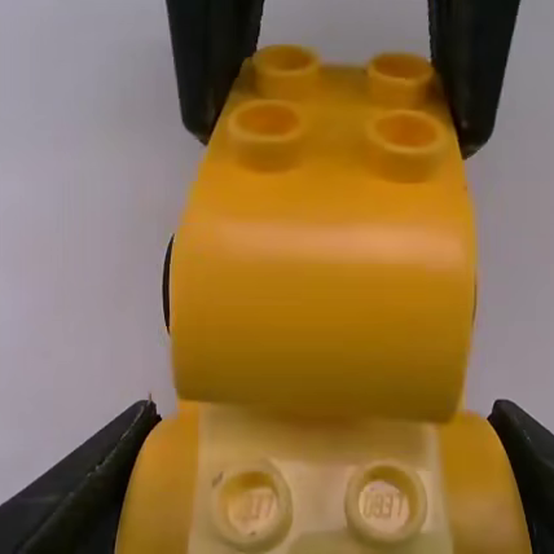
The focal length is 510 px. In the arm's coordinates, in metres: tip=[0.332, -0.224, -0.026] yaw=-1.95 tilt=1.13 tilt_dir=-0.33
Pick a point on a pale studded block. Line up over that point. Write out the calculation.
Pale studded block: pixel (321, 502)
Where the gripper would land: (315, 431)
Gap right in the image ≈ 0.004 m
Gap up in the image ≈ -0.019 m
Image right, in the arm's axes = (cos(yaw), sin(yaw)) = (cos(-1.95), sin(-1.95)) = (-0.370, -0.929)
Image up, in the arm's axes = (-sin(yaw), cos(yaw)) = (0.929, -0.370)
Move = gap right * image right + gap up * image up = 0.004 * (-0.370, -0.929) + (-0.019) * (0.929, -0.370) = (-0.019, 0.003) m
Goal = tip + move = (0.332, -0.224) + (-0.019, 0.003) = (0.313, -0.221) m
Distance to move = sqrt((-0.019)^2 + 0.003^2) = 0.019 m
Lined up before the move (within 0.02 m)? 0.019 < 0.02, so yes
